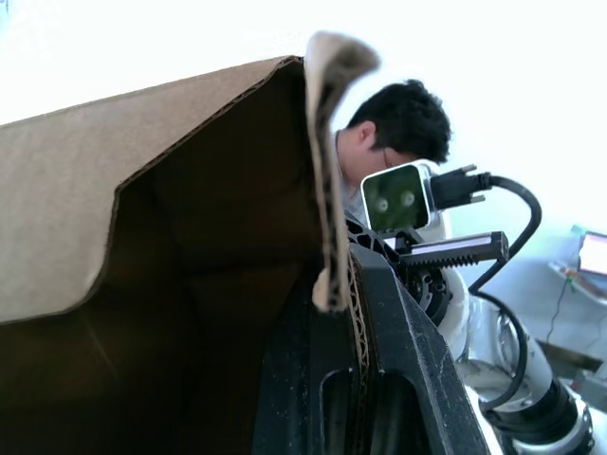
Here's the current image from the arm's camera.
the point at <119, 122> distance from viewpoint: 6.1 cm
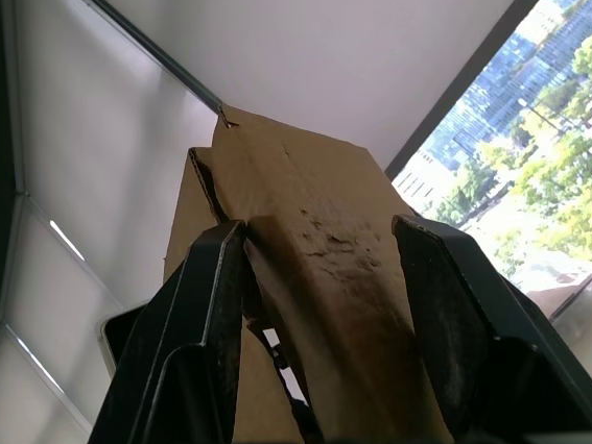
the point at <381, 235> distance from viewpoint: 11.2 cm
